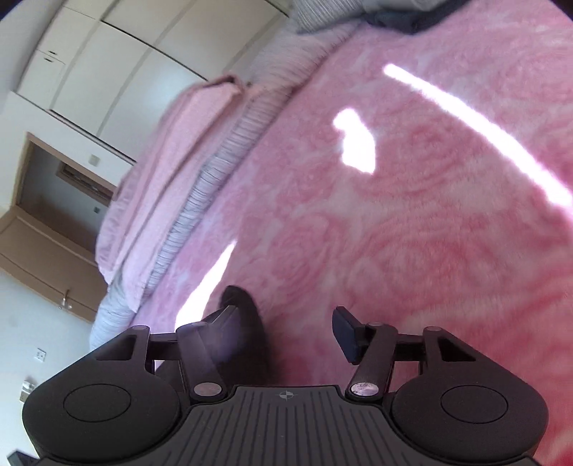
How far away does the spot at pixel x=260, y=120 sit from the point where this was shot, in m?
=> Estimated at 0.567 m.
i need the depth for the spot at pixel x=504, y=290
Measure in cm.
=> 10.5 cm.
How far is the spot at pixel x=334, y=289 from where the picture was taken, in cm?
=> Estimated at 20.6 cm.
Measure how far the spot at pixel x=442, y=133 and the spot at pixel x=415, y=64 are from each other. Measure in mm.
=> Best guess: 164 mm.
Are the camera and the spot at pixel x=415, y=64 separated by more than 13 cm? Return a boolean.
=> true
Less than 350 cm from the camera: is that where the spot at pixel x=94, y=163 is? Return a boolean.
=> true
